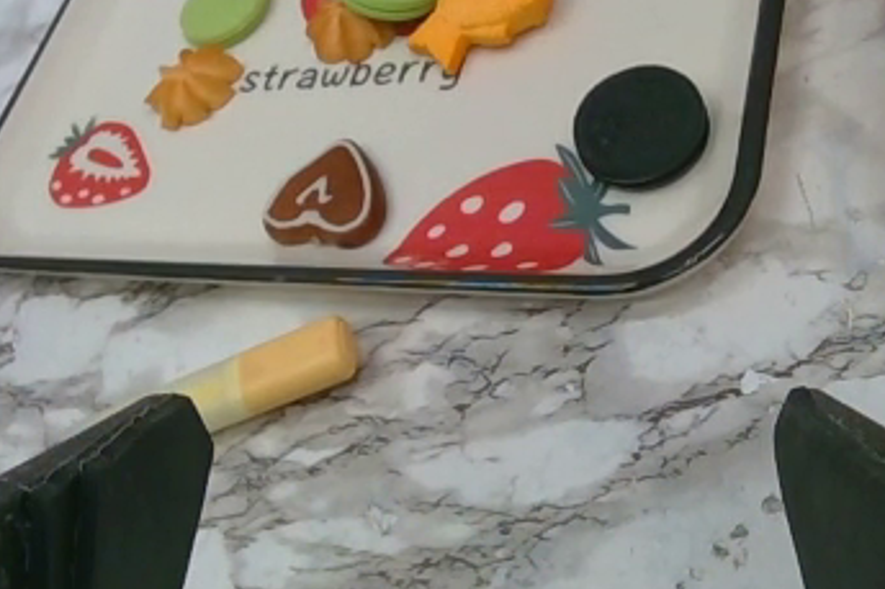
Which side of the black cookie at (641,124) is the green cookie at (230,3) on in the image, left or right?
left
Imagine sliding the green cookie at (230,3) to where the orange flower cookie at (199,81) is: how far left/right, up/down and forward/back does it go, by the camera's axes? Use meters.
0.009 left, then 0.039 down, then 0.017 back
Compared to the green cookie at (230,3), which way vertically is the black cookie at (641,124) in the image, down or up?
down
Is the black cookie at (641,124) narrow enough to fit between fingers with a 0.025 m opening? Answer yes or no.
no
